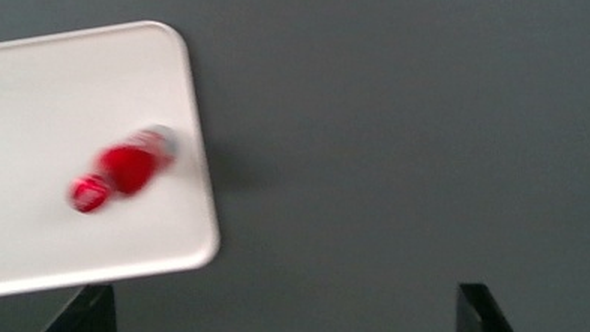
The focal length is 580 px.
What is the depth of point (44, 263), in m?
0.608
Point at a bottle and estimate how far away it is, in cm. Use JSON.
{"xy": [126, 166], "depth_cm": 50.6}
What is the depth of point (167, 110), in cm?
59.5
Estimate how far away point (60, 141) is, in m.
0.597
